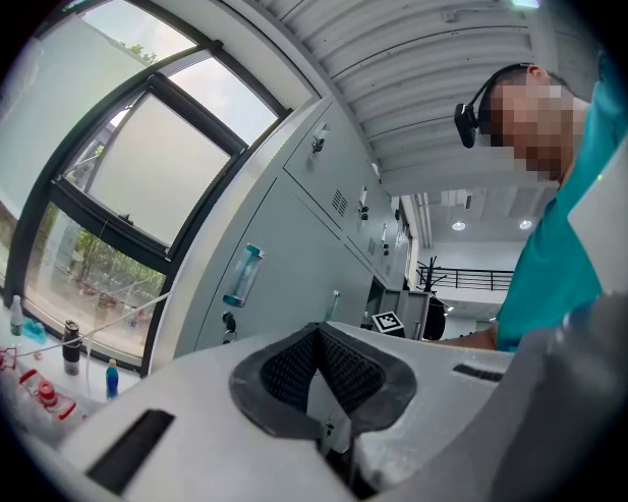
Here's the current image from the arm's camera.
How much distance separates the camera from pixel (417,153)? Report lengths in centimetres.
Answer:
132.8
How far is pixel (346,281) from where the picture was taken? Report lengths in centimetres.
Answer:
50.2
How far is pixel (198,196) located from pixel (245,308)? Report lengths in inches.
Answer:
32.5
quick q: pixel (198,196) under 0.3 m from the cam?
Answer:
no
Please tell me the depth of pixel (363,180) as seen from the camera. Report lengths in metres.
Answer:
0.590
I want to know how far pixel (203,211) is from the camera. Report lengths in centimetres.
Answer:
71.9
